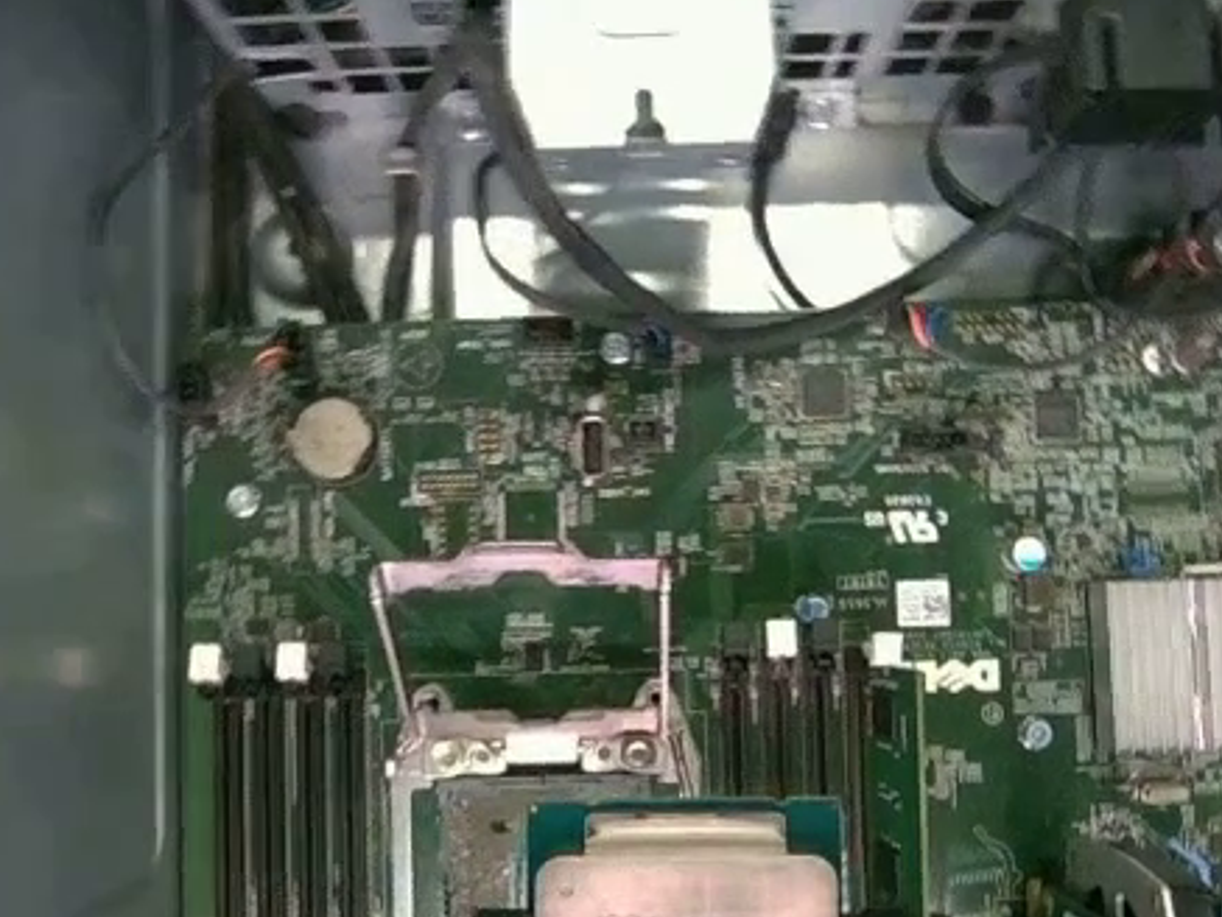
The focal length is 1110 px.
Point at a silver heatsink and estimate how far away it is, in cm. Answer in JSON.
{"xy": [1189, 652], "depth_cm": 26.2}
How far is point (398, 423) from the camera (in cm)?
27.8
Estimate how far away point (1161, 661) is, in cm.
26.2
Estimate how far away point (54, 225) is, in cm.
22.4
